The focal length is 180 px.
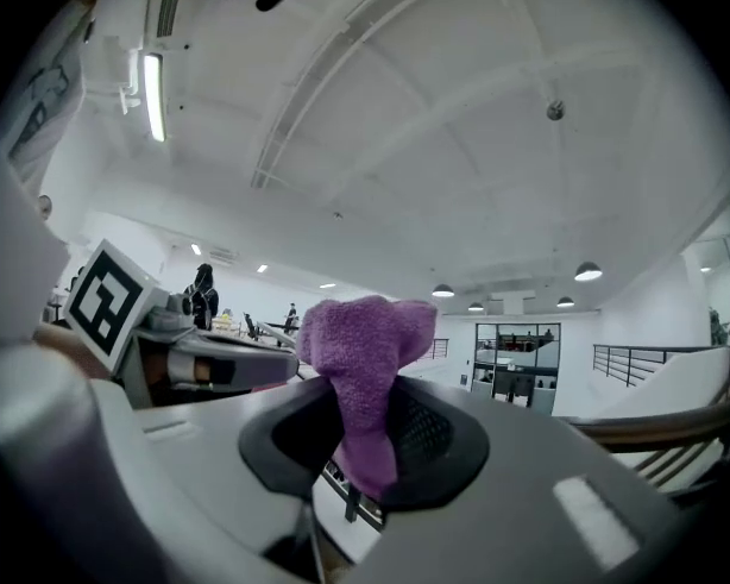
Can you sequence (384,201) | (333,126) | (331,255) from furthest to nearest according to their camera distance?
(331,255) > (384,201) > (333,126)

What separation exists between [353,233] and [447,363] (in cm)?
624.9

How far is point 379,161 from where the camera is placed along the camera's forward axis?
2.145m

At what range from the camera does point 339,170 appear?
7.794ft

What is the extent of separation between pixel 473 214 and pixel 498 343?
17.802 ft

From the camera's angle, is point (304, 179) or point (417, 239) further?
point (417, 239)

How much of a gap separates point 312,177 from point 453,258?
4036 millimetres

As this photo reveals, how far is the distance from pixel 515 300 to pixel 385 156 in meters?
5.178

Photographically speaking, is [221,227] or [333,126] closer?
[333,126]

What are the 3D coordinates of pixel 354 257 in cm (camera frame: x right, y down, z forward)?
(-22.9, -78.2, 398.5)

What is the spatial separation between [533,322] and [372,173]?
7.114 m

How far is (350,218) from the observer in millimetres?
3641

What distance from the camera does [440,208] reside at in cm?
304.4

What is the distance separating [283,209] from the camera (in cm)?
285.5

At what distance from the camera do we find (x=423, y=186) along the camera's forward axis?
2.632 metres

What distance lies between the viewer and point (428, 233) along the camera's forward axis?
12.530 feet

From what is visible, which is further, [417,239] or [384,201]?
[417,239]

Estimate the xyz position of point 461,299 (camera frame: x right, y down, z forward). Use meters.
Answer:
(3.977, 0.308, 6.795)

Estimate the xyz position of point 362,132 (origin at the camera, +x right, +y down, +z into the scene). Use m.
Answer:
(-0.046, -1.958, 1.750)

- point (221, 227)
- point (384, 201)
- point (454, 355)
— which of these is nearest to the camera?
point (221, 227)

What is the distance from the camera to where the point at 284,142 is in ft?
5.548

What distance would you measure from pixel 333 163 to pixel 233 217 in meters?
1.821

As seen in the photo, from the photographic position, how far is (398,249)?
183.55 inches
